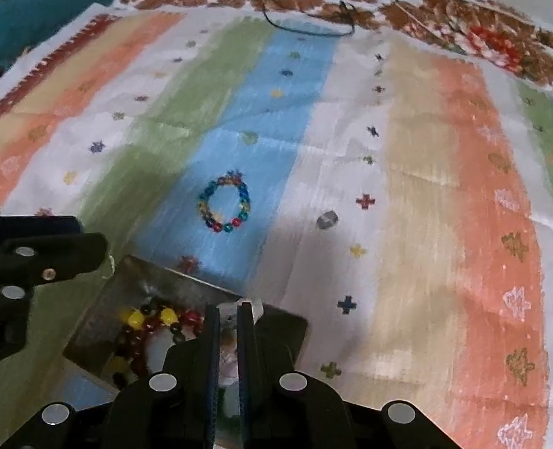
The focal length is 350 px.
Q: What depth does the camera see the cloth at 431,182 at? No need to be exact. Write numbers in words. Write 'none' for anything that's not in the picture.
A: Three hundred sixty-four millimetres
